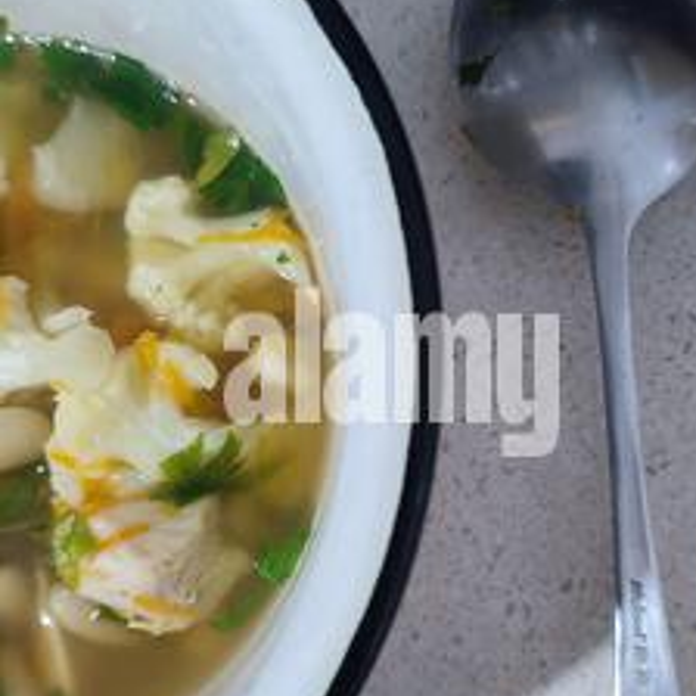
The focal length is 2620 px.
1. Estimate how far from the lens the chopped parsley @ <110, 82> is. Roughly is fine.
approximately 0.42 metres
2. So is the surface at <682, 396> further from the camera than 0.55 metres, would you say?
no
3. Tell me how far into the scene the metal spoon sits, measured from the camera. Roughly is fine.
approximately 0.41 metres
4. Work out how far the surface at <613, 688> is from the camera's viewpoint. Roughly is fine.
approximately 0.41 metres
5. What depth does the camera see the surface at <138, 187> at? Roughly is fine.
approximately 0.42 metres
